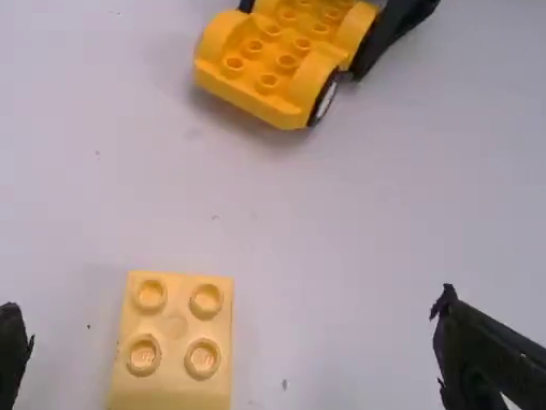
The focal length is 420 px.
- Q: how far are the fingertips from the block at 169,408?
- About 33 mm from the block at 169,408.
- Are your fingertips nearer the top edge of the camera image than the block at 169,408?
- Yes.
